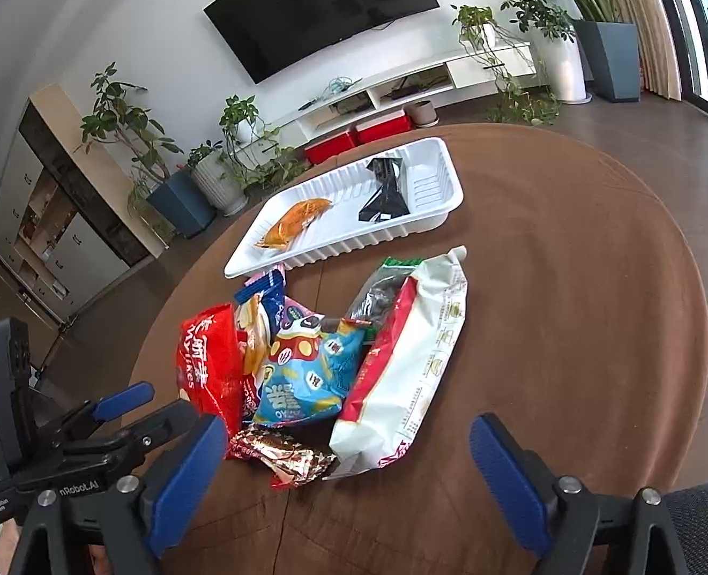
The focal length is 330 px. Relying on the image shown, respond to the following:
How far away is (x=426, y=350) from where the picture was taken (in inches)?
7.21

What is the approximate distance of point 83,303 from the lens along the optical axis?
3.294 meters

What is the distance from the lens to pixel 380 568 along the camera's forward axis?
11.8 centimetres

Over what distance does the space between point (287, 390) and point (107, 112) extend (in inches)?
109.88

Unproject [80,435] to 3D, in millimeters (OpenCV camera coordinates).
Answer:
(-153, 77, 121)

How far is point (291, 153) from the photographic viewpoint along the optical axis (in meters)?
2.104

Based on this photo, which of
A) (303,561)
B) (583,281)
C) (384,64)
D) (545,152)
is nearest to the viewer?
(303,561)

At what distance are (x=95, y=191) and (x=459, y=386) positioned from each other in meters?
3.404

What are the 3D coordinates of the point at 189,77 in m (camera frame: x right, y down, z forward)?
(-1.216, -1.644, 1.900)

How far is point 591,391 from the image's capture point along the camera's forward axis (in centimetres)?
13.7

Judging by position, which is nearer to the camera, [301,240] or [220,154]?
[301,240]

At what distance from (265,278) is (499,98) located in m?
2.366

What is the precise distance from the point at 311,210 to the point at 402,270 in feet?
0.726

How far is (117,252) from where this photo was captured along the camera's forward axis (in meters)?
2.791

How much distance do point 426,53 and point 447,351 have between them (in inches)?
94.37

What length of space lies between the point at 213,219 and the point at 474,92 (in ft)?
7.396

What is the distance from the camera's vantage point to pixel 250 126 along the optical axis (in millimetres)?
1997

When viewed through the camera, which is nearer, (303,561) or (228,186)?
(303,561)

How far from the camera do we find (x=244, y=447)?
183mm

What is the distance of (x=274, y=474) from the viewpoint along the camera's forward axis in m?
0.188

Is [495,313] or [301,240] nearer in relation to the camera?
[495,313]

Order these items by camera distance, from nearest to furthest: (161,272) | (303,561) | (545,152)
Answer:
(303,561) → (545,152) → (161,272)

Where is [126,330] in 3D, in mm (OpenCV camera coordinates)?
(-1709, 274, 2023)
